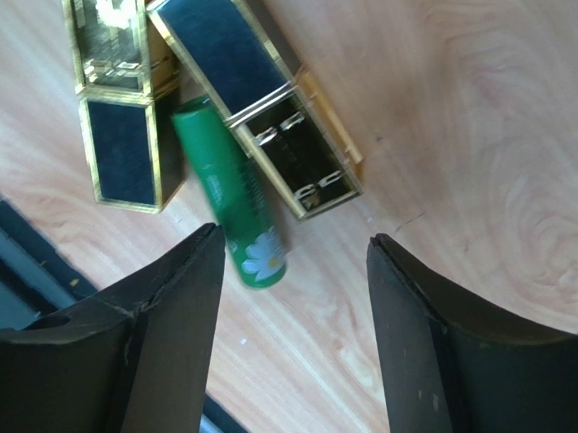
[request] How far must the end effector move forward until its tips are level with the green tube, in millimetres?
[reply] 9 mm from the fingertips.
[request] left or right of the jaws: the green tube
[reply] Left, as far as I can tell.
